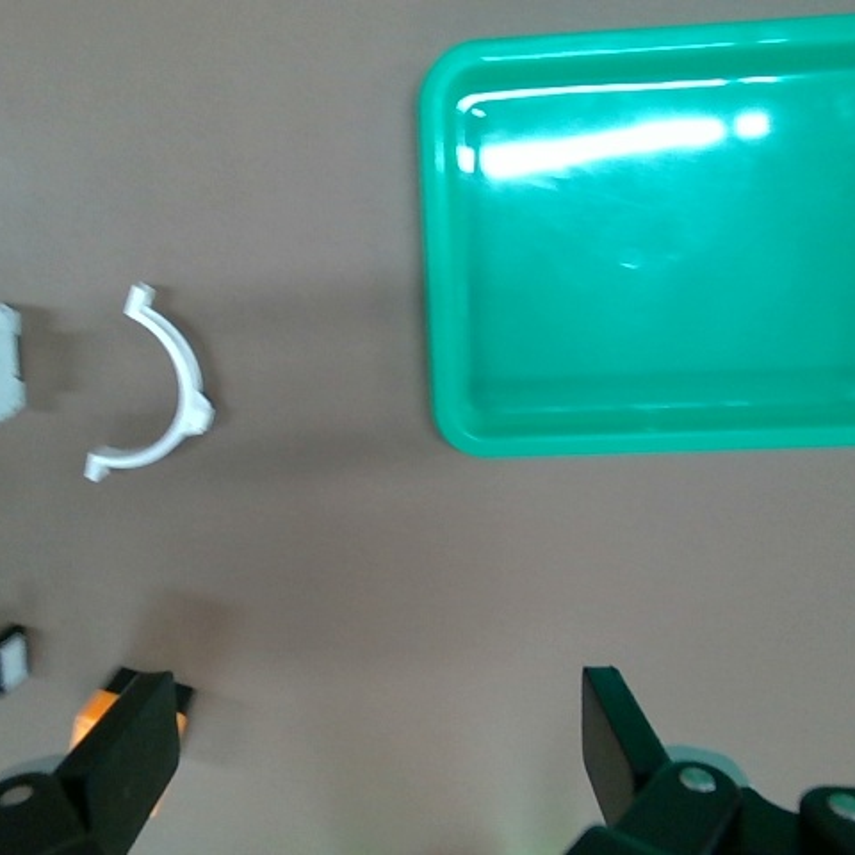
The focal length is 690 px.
From the tips of the fingers, how far forward along the approach axis is the green tray at pixel (692, 227) in millimeters? A rough figure will do.
Projected onto the approach axis, the distance from the fingertips to the green tray at pixel (692, 227) comes to 312mm.
How far is the green tray at pixel (692, 227) displaced vertically from the end effector's aim, in the end effector frame in millimeters? A rough figure will do.
The up/down move of the end effector in its own frame that lines it up with the green tray at pixel (692, 227) is 160mm up.
Relative to my fingertips, how far to the side is the green tray at pixel (692, 227) in millimeters? A rough figure will do.
The arm's lateral step to align the jaws with the green tray at pixel (692, 227) is 192mm to the right.
